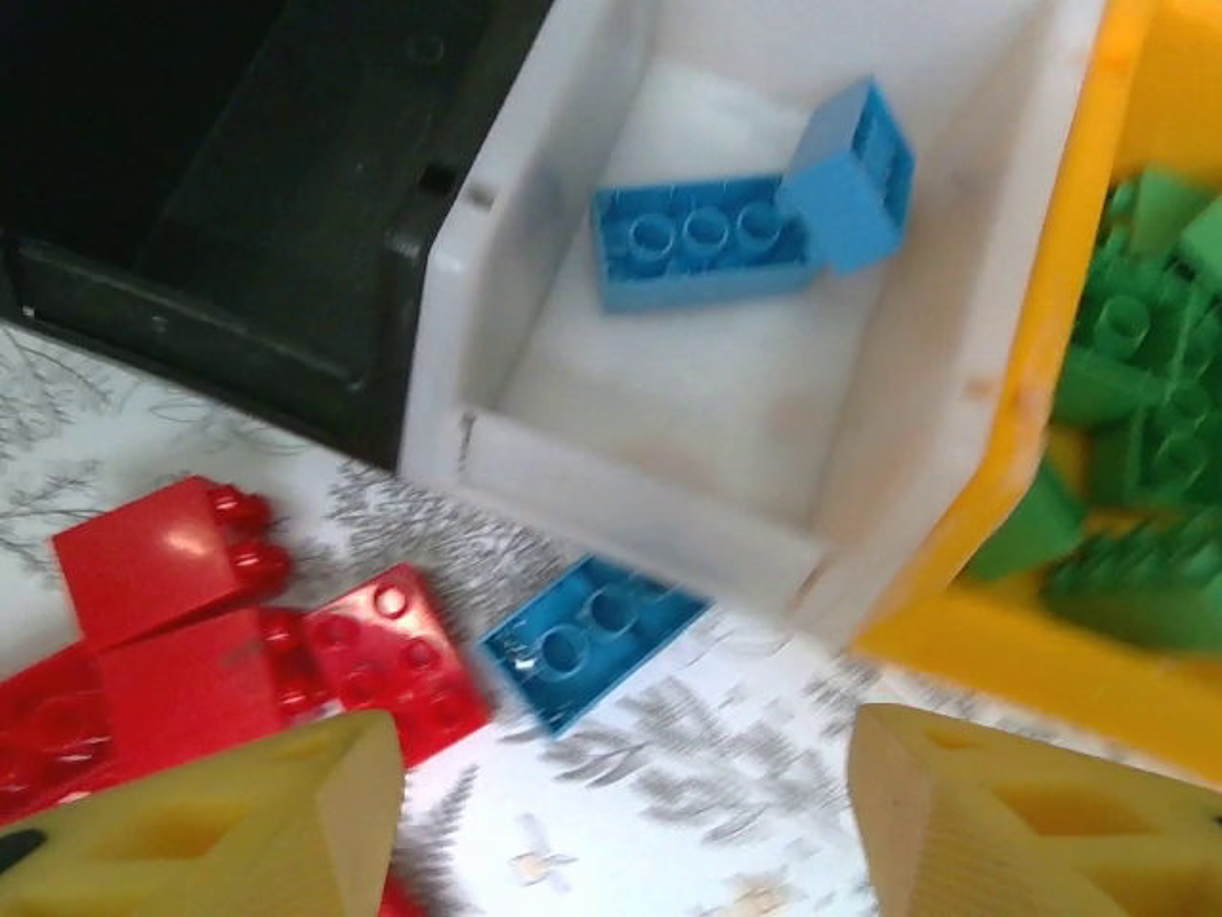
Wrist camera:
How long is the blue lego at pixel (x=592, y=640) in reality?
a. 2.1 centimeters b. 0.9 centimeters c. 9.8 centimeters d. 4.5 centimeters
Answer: d
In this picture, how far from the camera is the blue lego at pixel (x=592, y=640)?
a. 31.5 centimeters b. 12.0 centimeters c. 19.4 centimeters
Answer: c
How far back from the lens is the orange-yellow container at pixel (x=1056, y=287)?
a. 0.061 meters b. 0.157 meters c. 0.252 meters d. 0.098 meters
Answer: b
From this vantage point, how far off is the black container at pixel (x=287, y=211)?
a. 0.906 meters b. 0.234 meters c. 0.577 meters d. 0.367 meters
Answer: b
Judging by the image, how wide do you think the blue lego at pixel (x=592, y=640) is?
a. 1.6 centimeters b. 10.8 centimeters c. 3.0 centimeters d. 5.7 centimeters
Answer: c
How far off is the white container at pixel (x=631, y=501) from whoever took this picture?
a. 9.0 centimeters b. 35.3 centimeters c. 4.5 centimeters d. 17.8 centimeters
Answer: d
